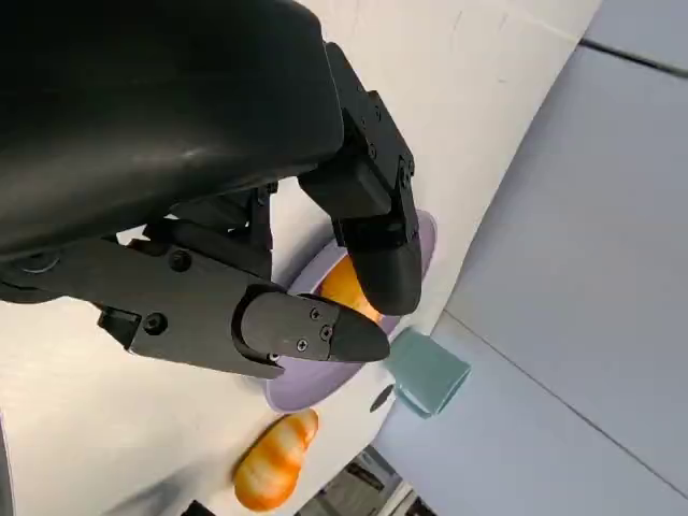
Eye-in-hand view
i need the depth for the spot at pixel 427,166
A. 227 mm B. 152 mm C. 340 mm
C. 340 mm
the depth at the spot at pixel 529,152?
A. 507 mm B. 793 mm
A. 507 mm
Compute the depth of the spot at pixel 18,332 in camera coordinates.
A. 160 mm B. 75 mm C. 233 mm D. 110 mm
A. 160 mm
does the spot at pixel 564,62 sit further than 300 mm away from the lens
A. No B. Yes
B. Yes
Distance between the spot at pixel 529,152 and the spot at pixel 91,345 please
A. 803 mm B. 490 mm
B. 490 mm
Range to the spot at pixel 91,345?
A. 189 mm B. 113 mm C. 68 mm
A. 189 mm
